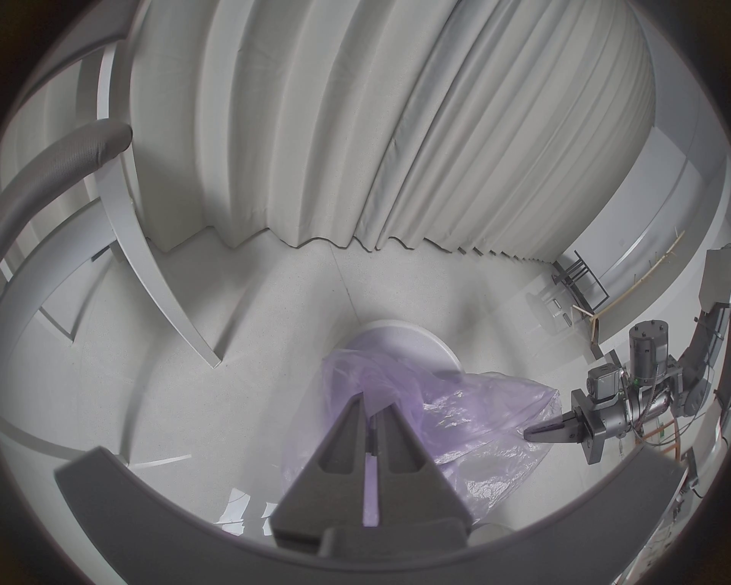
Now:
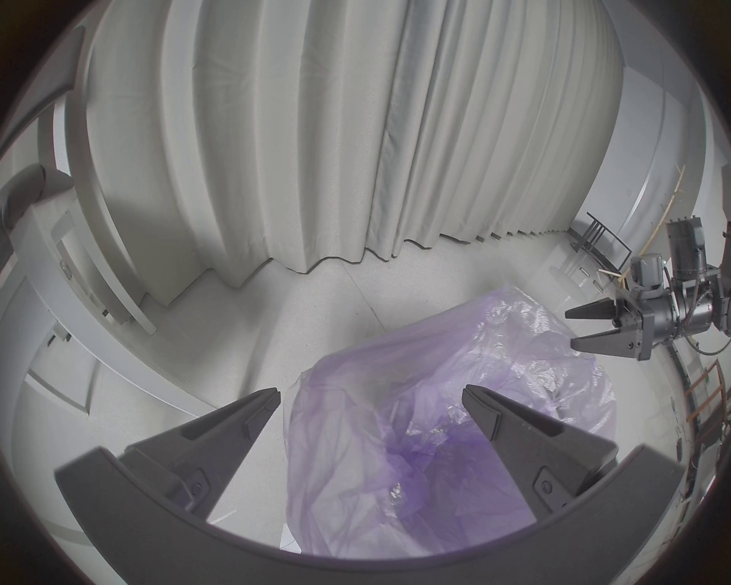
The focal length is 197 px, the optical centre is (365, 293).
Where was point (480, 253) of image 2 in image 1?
[460, 264]
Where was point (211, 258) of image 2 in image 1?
[215, 217]
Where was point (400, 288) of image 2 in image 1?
[376, 278]
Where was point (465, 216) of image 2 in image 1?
[451, 227]
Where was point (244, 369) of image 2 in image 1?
[228, 318]
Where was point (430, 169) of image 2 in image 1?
[427, 179]
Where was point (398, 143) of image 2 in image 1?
[400, 151]
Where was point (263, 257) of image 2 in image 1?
[261, 226]
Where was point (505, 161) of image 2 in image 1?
[499, 186]
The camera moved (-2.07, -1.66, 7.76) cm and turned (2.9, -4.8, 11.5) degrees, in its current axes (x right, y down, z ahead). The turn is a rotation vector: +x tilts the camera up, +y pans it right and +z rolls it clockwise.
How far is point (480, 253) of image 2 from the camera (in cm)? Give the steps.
Same point in image 1: (460, 264)
Lens distortion: too large to triangulate
Depth by eye: about 87.1 cm
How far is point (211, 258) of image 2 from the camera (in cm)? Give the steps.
Same point in image 1: (215, 217)
Lens distortion: too large to triangulate
Depth by eye: about 46.0 cm
